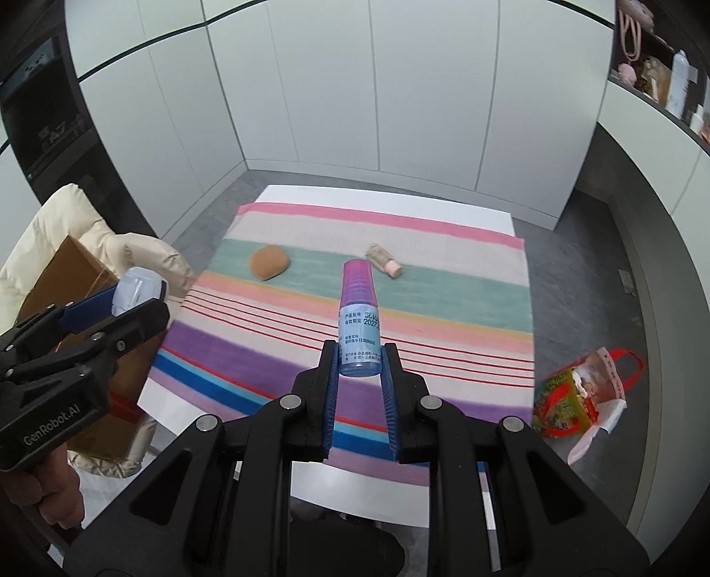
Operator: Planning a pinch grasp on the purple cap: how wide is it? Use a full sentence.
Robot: In reality, the purple cap is 15 millimeters wide.
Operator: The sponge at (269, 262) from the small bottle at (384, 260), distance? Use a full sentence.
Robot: The vector from the sponge to the small bottle has a length of 187 millimeters.
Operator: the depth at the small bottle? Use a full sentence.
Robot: In this image, the depth of the small bottle is roughly 403 millimeters.
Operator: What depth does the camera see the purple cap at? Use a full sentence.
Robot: From the viewpoint of this photo, the purple cap is 130 millimeters away.
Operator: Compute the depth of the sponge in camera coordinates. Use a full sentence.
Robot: By my estimate, the sponge is 432 millimeters from the camera.
